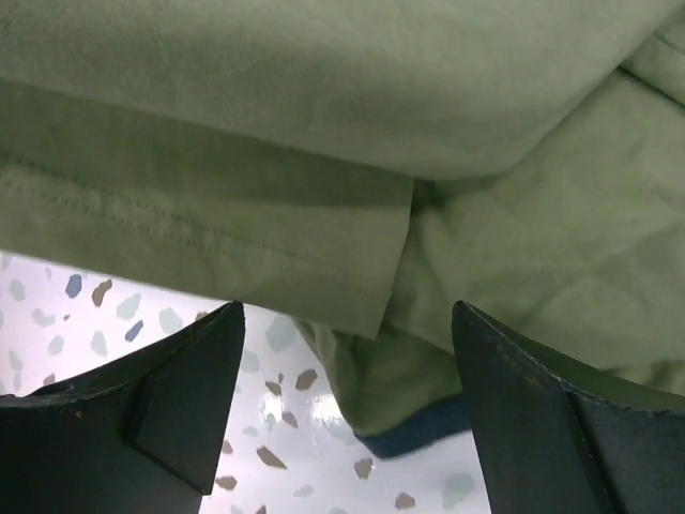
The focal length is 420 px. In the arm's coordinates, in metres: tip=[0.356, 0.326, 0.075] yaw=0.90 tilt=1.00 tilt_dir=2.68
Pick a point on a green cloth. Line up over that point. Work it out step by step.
Green cloth: at (143, 101)
Going straight down, the gripper lands at: (368, 312)
Offset right in the picture ~ -0.040 m
Offset up in the picture ~ 0.059 m
Picture right, in the arm's axes = (cos(yaw), sin(yaw)) = (cos(0.90), sin(0.90)) = (0.622, 0.783)
Picture up, in the arm's axes = (-sin(yaw), cos(yaw)) = (-0.783, 0.622)
Move = offset right * picture right + offset up * picture up = -0.040 * (0.622, 0.783) + 0.059 * (-0.783, 0.622) = (-0.071, 0.005) m
Target = tip + move = (0.356, 0.326) + (-0.071, 0.005) = (0.285, 0.331) m
Length of the move = sqrt((-0.071)**2 + 0.005**2) = 0.071 m
Lined up before moving (within 0.02 m)? 0.071 >= 0.02, so no
